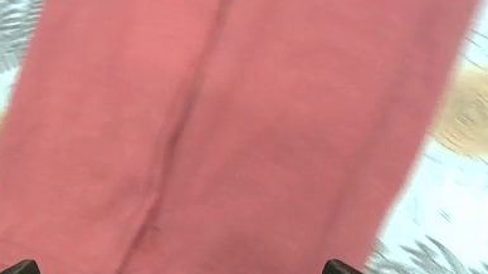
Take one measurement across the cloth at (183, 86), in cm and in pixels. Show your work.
Actual size ≈ 24.4 cm
Edges: (38, 28), (405, 176)
Size in pixels = √((405 - 38)² + (176 - 28)²) = 396 px
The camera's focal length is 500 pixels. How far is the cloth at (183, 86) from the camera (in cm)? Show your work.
Distance from the camera = focal length · actual size / size in pixels = 500 · 24.4 / 396 = 30.8 cm
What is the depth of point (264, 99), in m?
0.280
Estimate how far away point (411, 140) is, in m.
0.257
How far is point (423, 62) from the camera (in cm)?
25.6
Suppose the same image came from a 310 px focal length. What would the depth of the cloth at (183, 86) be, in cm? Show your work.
Distance from the camera = focal length · actual size / size in pixels = 310 · 24.4 / 396 = 19.1 cm
